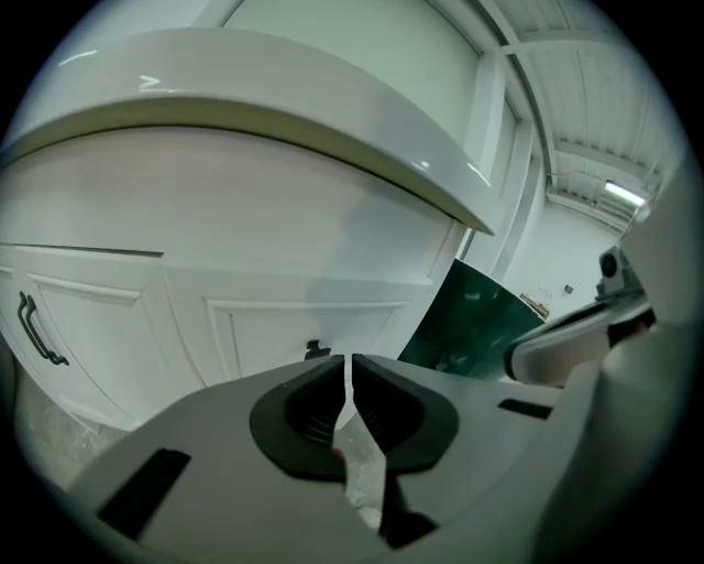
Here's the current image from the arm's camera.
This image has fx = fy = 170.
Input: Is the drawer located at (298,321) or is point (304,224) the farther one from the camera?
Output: My answer is the drawer located at (298,321).
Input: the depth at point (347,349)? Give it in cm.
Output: About 22 cm.
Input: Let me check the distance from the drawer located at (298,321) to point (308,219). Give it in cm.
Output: I get 10 cm.
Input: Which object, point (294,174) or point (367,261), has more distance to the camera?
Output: Point (367,261), it's more distant.
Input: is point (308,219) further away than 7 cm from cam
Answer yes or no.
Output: yes
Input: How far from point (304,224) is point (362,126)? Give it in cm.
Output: It's about 8 cm.
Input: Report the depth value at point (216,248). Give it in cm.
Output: 10 cm, roughly.
